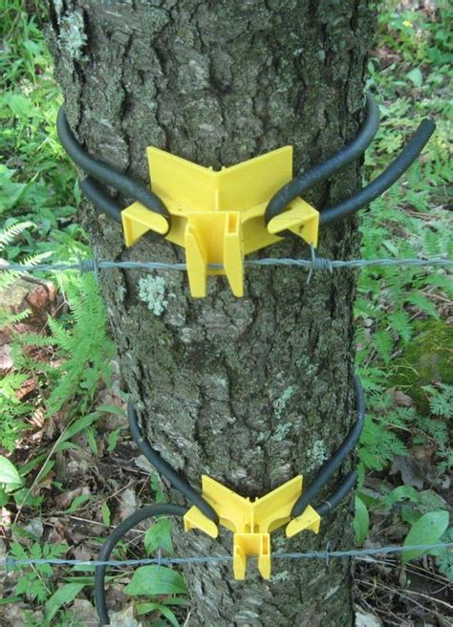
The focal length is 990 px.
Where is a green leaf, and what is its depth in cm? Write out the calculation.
Pixel: (155, 582)
Opposite edges: (124, 588), (184, 582)
Span in pixels = √((184 - 124)² + (588 - 582)²) = 60 px
True span ≈ 6.0 cm
Depth = focal length × true span / span in pixels = 990 × 6.0 / 60 = 99.0 cm
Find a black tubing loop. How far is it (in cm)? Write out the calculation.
Pixel: (334, 457)
Opposite edges: (294, 516), (361, 386)
Span in pixels = √((361 - 294)² + (516 - 386)²) = 146 px
True span ≈ 11.2 cm
Depth = focal length × true span / span in pixels = 990 × 11.2 / 146 = 75.9 cm
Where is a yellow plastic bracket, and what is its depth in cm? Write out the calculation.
Pixel: (221, 211)
Opposite edges: (121, 215), (314, 209)
Span in pixels = √((314 - 121)² + (215 - 209)²) = 193 px
True span ≈ 12.1 cm
Depth = focal length × true span / span in pixels = 990 × 12.1 / 193 = 62.1 cm
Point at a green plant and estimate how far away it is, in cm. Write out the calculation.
Pixel: (75, 346)
Opposite edges: (58, 410), (87, 274)
Span in pixels = √((87 - 58)² + (410 - 274)²) = 139 px
True span ≈ 15.2 cm
Depth = focal length × true span / span in pixels = 990 × 15.2 / 139 = 108.3 cm
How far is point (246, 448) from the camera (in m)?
0.73
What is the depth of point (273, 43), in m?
0.59
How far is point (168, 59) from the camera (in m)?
0.60
